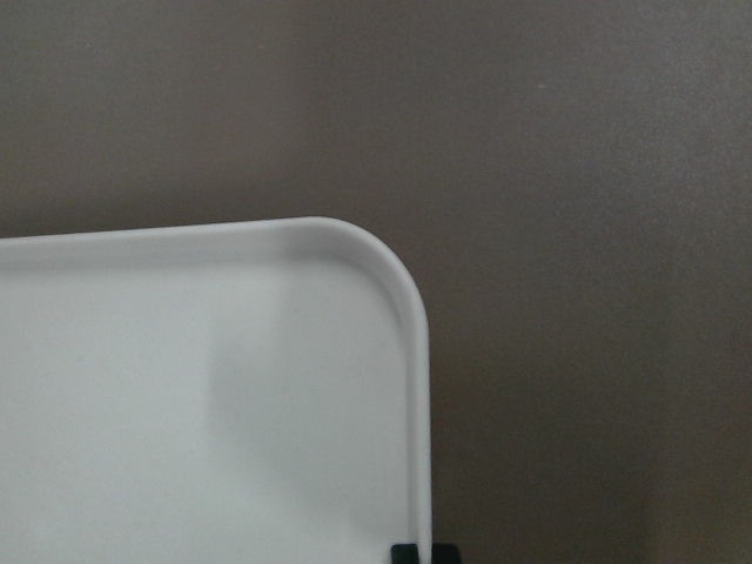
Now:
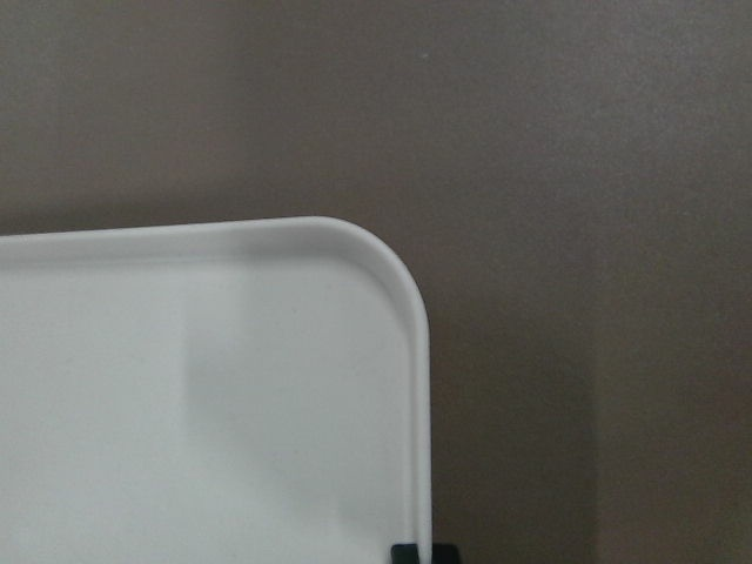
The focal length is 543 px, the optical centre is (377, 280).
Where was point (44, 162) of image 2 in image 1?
[163, 139]
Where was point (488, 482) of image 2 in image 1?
[557, 493]
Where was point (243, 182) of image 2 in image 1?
[354, 182]
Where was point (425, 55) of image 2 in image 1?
[544, 87]
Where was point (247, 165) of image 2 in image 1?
[359, 166]
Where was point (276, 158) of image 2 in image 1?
[388, 163]
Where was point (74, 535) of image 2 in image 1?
[156, 489]
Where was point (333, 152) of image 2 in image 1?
[443, 165]
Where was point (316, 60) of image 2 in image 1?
[438, 79]
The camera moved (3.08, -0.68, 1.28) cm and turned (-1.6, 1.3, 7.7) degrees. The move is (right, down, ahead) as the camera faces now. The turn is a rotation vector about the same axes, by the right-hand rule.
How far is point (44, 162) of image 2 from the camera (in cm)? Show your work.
Same point in image 1: (163, 139)
Lens distortion: small
Corrected for the turn = (163, 139) rotated by (1.6, -1.3, -7.7) degrees = (129, 153)
Shift in x = 129 − 44 = 85 px
Pixels from centre = 129 − 377 = -248 px
Depth = (focal length × move right − pixels from centre × move ahead) ÷ shift = (543 × 3.08 − (-248) × 1.28) ÷ 85 = (1672.44 − (-317.44)) ÷ 85 = 1989.88 ÷ 85 = 23.4 cm
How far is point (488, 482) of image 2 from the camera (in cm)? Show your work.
Same point in image 1: (557, 493)
Lens distortion: small
Corrected for the turn = (557, 493) rotated by (1.6, -1.3, -7.7) degrees = (567, 450)
Shift in x = 567 − 488 = 79 px
Pixels from centre = 567 − 377 = 190 px
Depth = (focal length × move right − pixels from centre × move ahead) ÷ shift = (543 × 3.08 − 190 × 1.28) ÷ 79 = (1672.44 − 243.2) ÷ 79 = 1429.24 ÷ 79 = 18.1 cm
